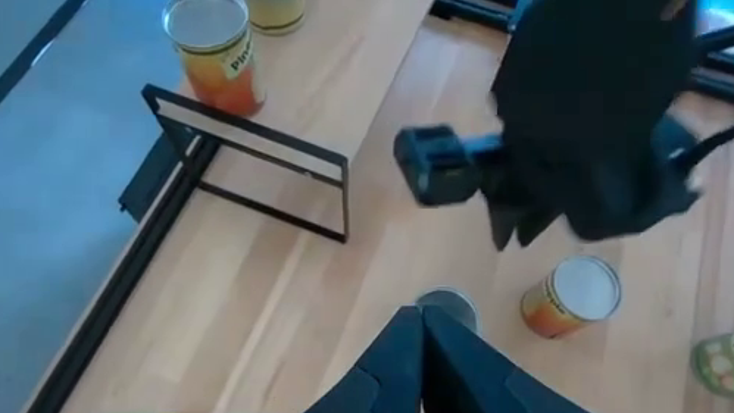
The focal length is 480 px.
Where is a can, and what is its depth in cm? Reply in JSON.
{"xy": [206, 15], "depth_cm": 38.8}
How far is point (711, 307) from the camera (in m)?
0.563
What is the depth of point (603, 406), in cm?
51.3
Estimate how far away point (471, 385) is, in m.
0.068
